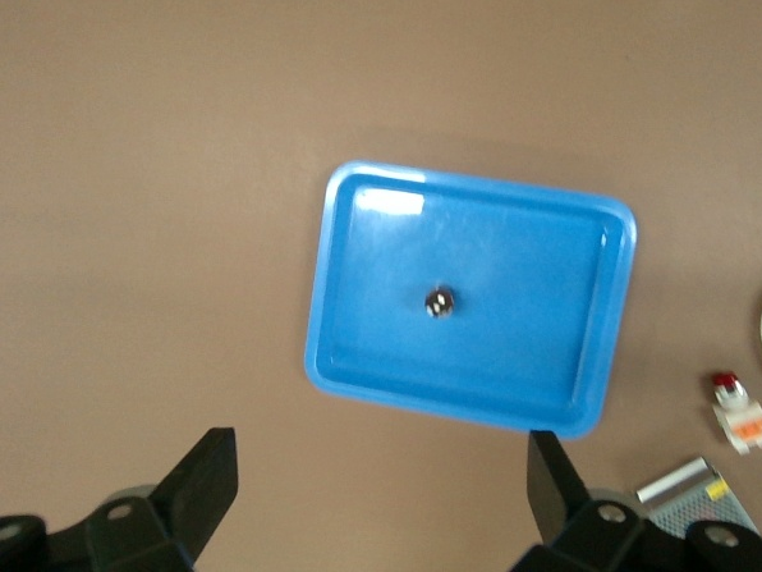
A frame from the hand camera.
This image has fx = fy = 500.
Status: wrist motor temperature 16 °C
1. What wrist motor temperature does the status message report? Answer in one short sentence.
The wrist motor temperature is 16 °C.
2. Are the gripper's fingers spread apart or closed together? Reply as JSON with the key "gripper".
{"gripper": "spread apart"}
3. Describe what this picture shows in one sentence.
A blue rectangular tray with a small shiny metal ball in it sits on a plain tan surface, with black gripper fingers at the bottom and a few small objects at the right.
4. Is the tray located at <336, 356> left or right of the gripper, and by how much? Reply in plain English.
Close to 81 mm left.
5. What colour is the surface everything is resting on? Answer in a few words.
Tan or light brown
